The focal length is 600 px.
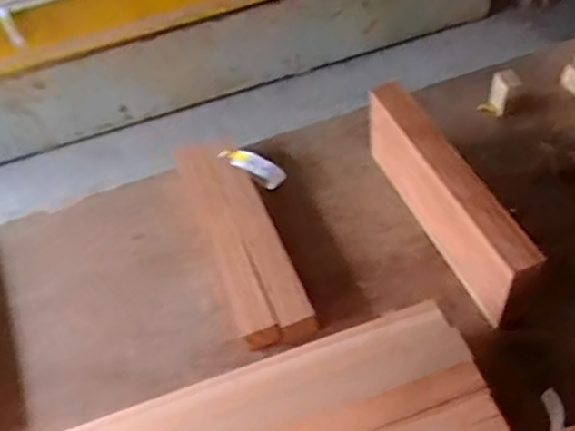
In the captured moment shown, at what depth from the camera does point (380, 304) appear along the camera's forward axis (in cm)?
79.1

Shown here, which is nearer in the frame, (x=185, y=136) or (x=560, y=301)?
(x=560, y=301)

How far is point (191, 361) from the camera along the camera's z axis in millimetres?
771

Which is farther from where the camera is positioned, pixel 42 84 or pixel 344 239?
pixel 42 84

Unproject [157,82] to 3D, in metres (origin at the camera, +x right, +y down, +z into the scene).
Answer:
(-0.406, -0.415, 1.987)

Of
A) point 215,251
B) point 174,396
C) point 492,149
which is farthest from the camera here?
point 492,149

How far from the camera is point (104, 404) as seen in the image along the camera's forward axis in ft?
2.472

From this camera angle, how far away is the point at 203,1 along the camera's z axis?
1856 millimetres

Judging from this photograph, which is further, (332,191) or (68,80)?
(68,80)

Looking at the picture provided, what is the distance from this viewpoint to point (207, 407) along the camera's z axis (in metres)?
0.636

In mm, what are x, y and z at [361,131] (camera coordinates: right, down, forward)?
(124, -136, 997)

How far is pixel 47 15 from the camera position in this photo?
1.805 meters

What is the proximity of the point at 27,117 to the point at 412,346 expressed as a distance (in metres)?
1.648

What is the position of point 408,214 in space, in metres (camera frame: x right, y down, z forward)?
(0.181, 0.000, 0.888)

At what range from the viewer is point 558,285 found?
76.9 centimetres

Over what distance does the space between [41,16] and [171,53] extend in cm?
36.5

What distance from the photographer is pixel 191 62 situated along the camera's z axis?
1.965 metres

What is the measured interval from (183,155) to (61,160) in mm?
1191

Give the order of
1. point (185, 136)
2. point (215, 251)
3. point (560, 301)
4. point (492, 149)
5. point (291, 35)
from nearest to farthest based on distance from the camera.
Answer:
point (560, 301)
point (215, 251)
point (492, 149)
point (291, 35)
point (185, 136)

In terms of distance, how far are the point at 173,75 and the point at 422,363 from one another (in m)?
1.545

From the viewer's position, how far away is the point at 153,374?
0.770 meters

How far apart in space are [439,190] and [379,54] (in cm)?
110.9

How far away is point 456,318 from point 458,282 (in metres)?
0.053
